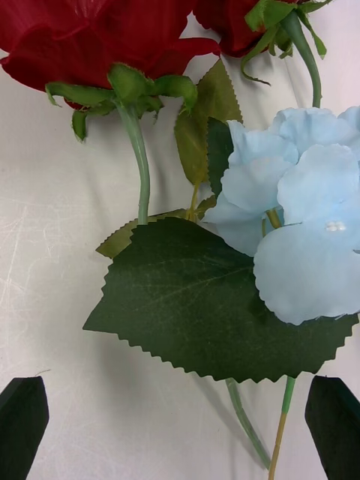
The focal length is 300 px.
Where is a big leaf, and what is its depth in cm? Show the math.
Position in the image: (218, 301)
Endpoints: (111, 264), (333, 359)
Size in the image = √((333 − 111)² + (359 − 264)²) = 241 px
Physical size ≈ 8.5 cm
Depth = focal length × physical size ÷ size in the image = 300 × 8.5 ÷ 241 = 10.6 cm
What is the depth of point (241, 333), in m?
0.104
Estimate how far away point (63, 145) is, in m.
0.158
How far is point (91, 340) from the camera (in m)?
0.165
